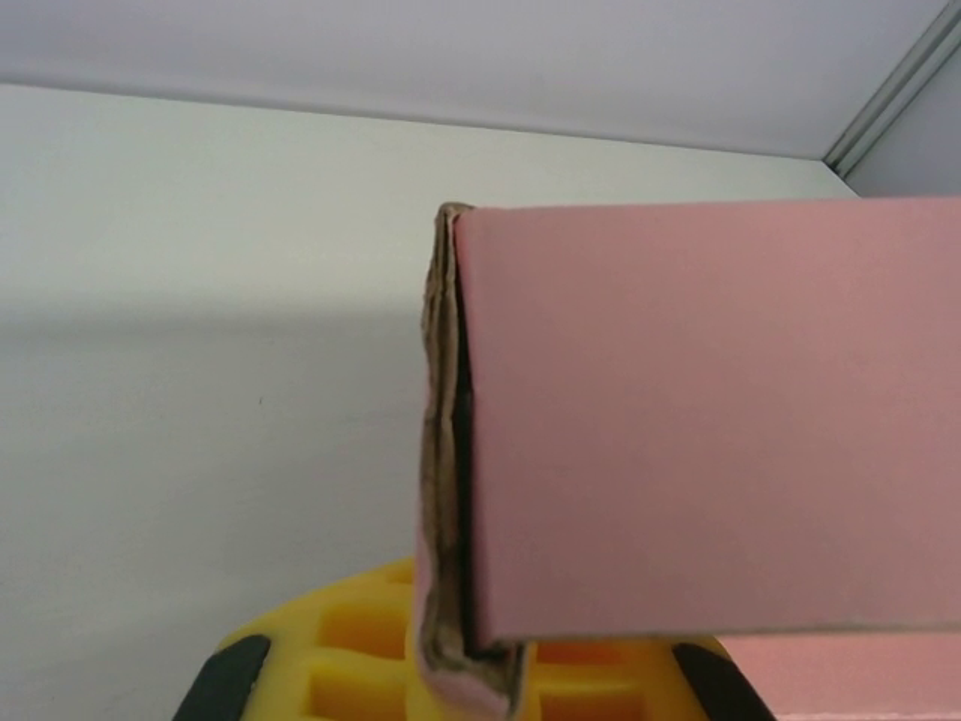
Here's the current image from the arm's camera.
In the wrist camera view, aligning the jaws with the pink folded-card paper box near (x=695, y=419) takes a move of 0.02 meters right and 0.04 meters up.
